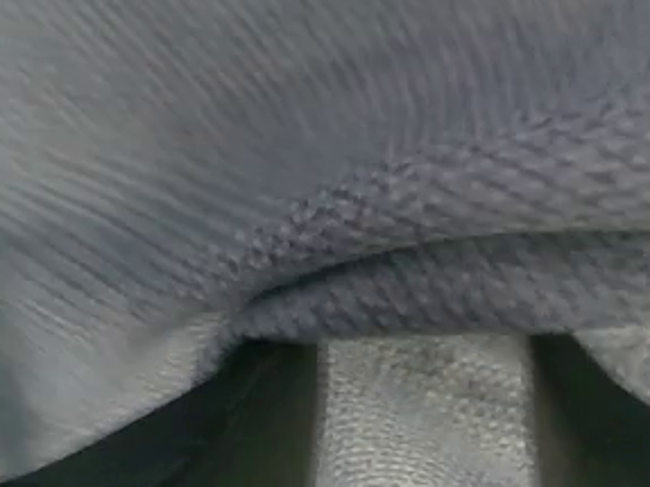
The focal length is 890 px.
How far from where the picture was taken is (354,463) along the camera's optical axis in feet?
0.494

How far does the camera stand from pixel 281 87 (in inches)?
4.28

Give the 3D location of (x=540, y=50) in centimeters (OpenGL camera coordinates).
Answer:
(2.5, 2.3, -10.2)

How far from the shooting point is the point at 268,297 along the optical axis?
0.120m

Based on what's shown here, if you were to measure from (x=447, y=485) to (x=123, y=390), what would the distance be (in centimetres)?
5.5

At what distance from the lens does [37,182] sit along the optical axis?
122 mm

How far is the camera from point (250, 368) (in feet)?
0.379

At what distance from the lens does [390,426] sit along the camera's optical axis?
0.145 m

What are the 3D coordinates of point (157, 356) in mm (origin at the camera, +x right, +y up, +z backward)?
(-24, -17, -138)

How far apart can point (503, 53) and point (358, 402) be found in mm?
65

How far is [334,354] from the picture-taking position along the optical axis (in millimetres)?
139

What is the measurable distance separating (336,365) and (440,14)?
6.1 cm

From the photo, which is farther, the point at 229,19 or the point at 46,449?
the point at 46,449

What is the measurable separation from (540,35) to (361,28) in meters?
0.021

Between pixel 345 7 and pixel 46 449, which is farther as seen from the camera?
pixel 46 449

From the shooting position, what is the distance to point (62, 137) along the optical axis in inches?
4.61

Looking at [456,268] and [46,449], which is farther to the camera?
[46,449]

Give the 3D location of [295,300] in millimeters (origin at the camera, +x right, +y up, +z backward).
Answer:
(-3, -7, -118)

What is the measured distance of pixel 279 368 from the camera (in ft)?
0.383

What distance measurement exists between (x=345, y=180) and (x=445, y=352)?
0.038 meters

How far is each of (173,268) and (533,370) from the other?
0.168 ft
